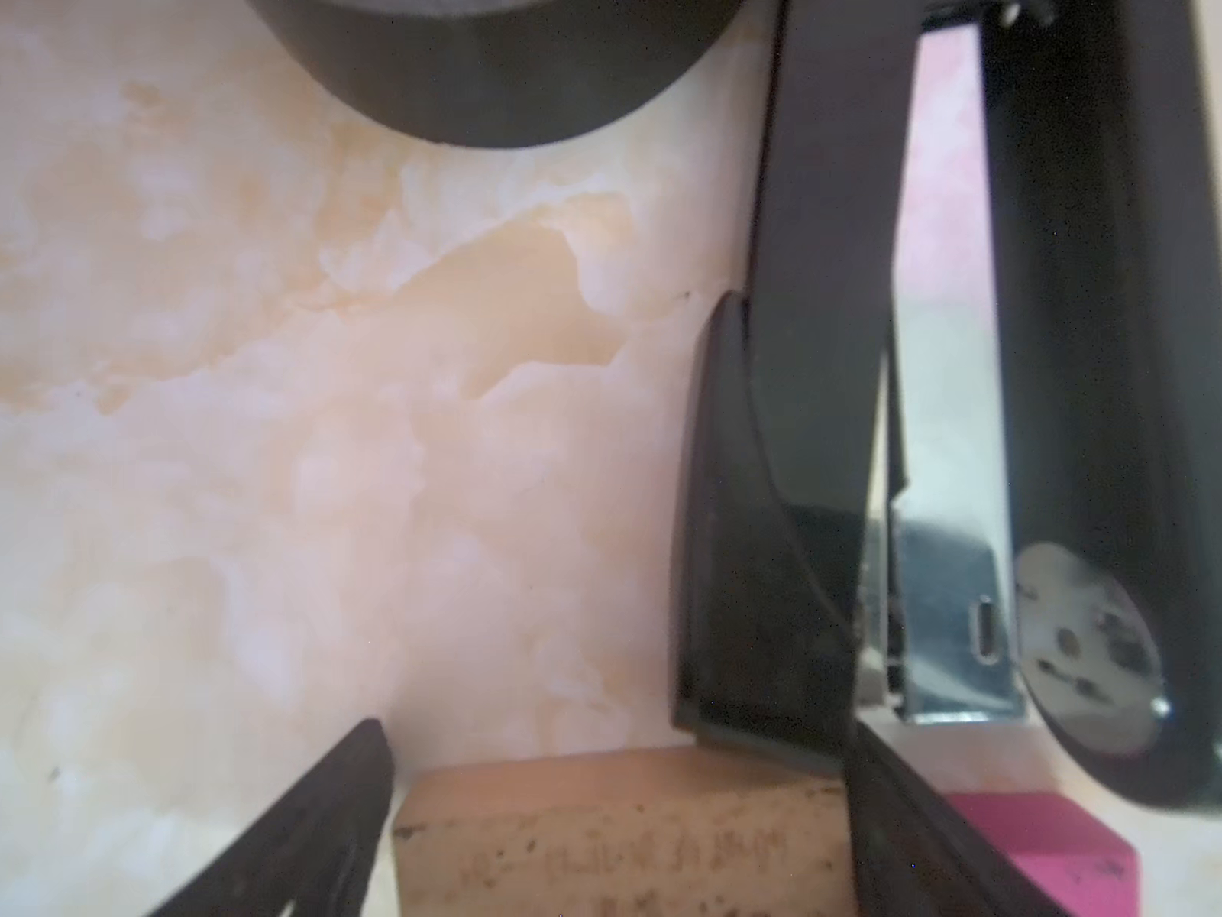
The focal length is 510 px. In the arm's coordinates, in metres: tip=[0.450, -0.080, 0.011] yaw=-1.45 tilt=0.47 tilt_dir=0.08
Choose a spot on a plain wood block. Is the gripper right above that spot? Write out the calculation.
Plain wood block: pixel (622, 834)
Spot straight below the gripper: (609, 745)
Offset right in the image ≈ 0.001 m
Offset up in the image ≈ -0.007 m
Image right, in the arm's axes = (cos(yaw), sin(yaw)) = (cos(-1.45), sin(-1.45)) = (0.121, -0.993)
Image up, in the arm's axes = (-sin(yaw), cos(yaw)) = (0.993, 0.121)
Move = offset right × image right + offset up × image up = 0.001 × (0.121, -0.993) + (-0.007) × (0.993, 0.121) = (-0.007, -0.002) m
New position = tip + move = (0.450, -0.080) + (-0.007, -0.002) = (0.443, -0.082) m
Distance to move = √((-0.007)² + (-0.002)²) = 0.007 m
Lined up (within 0.02 m)? 0.007 < 0.02, so yes
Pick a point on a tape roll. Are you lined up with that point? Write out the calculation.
Tape roll: pixel (494, 71)
Spot straight below the gripper: (609, 745)
Offset right in the image ≈ -0.017 m
Offset up in the image ≈ 0.106 m
Image right, in the arm's axes = (cos(yaw), sin(yaw)) = (cos(-1.45), sin(-1.45)) = (0.121, -0.993)
Image up, in the arm's axes = (-sin(yaw), cos(yaw)) = (0.993, 0.121)
Move = offset right × image right + offset up × image up = -0.017 × (0.121, -0.993) + 0.106 × (0.993, 0.121) = (0.103, 0.030) m
New position = tip + move = (0.450, -0.080) + (0.103, 0.030) = (0.553, -0.050) m
Distance to move = √(0.103² + 0.030²) = 0.107 m
Lined up (within 0.02 m)? 0.107 ≥ 0.02, so no
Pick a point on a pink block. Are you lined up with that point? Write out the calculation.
Pink block: pixel (1042, 840)
Spot straight below the gripper: (609, 745)
Offset right in the image ≈ 0.071 m
Offset up in the image ≈ -0.010 m
Image right, in the arm's axes = (cos(yaw), sin(yaw)) = (cos(-1.45), sin(-1.45)) = (0.121, -0.993)
Image up, in the arm's axes = (-sin(yaw), cos(yaw)) = (0.993, 0.121)
Move = offset right × image right + offset up × image up = 0.071 × (0.121, -0.993) + (-0.010) × (0.993, 0.121) = (-0.001, -0.072) m
New position = tip + move = (0.450, -0.080) + (-0.001, -0.072) = (0.449, -0.152) m
Distance to move = √((-0.001)² + (-0.072)²) = 0.072 m
Lined up (within 0.02 m)? 0.072 ≥ 0.02, so no
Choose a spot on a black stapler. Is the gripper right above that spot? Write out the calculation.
Black stapler: pixel (1081, 397)
Spot straight below the gripper: (609, 745)
Offset right in the image ≈ 0.062 m
Offset up in the image ≈ 0.057 m
Image right, in the arm's axes = (cos(yaw), sin(yaw)) = (cos(-1.45), sin(-1.45)) = (0.121, -0.993)
Image up, in the arm's axes = (-sin(yaw), cos(yaw)) = (0.993, 0.121)
Move = offset right × image right + offset up × image up = 0.062 × (0.121, -0.993) + 0.057 × (0.993, 0.121) = (0.064, -0.055) m
New position = tip + move = (0.450, -0.080) + (0.064, -0.055) = (0.514, -0.135) m
Distance to move = √(0.064² + (-0.055)²) = 0.084 m
Lined up (within 0.02 m)? 0.084 ≥ 0.02, so no
